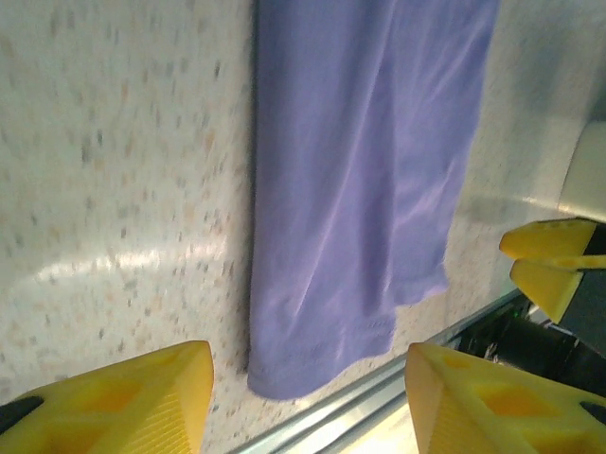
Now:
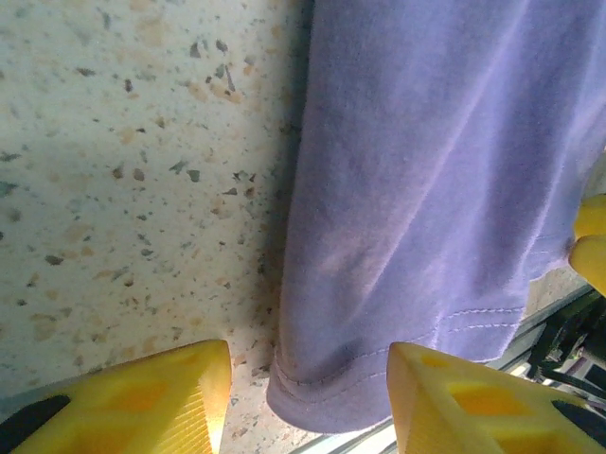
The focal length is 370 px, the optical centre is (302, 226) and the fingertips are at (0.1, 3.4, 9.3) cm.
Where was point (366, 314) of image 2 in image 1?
[296, 326]
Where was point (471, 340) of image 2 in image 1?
[367, 345]
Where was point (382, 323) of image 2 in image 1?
[306, 331]
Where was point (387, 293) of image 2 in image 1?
[308, 316]
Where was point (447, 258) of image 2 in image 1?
[343, 294]
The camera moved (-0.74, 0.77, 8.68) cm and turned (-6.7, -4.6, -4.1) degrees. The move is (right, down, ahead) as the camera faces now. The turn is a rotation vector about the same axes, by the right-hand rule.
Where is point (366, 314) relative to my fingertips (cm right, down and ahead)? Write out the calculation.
Same point in image 1: (296, 326)
Lens distortion: small
Without the rotation = (296, 326) rotated by (6.7, 4.6, 4.1) degrees = (320, 281)
Parallax in x = 320 - 366 = -46 px
Pixels from centre = 320 - 302 = 18 px
Depth = (focal length × move right - pixels from centre × move ahead) / parallax = (370 × (-0.74) - 18 × 8.68) / (-46) = (-273.8 - 156.24) / (-46) = -430.04 / (-46) = 9.3 cm
Right of the camera = (x - centre x) × depth / focal length = (366 - 302) × 9.3 / 370 = 1.6 cm
Down from the camera = (y - centre y) × depth / focal length = (314 - 226) × 9.3 / 370 = 2.2 cm
Offset = (right, down, depth) - fingertips = (1.6, 2.2, 9.3) - (0.1, 3.4, 9.3) = (1.5, -1.2, 0.0) cm
Would the fingertips close on that exact spot? maybe
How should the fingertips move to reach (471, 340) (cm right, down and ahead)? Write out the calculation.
Same point in image 1: (367, 345)
Lens distortion: small
Without the rotation = (367, 345) rotated by (6.7, 4.6, 4.1) degrees = (389, 306)
Parallax in x = 389 - 471 = -82 px
Pixels from centre = 389 - 302 = 87 px
Depth = (focal length × move right - pixels from centre × move ahead) / parallax = (370 × (-0.74) - 87 × 8.68) / (-82) = (-273.8 - 755.16) / (-82) = -1028.96 / (-82) = 12.5 cm
Right of the camera = (x - centre x) × depth / focal length = (471 - 302) × 12.5 / 370 = 5.7 cm
Down from the camera = (y - centre y) × depth / focal length = (340 - 226) × 12.5 / 370 = 3.9 cm
Offset = (right, down, depth) - fingertips = (5.7, 3.9, 12.5) - (0.1, 3.4, 9.3) = (5.6, 0.5, 3.2) cm
Would the fingertips close on that exact spot? no
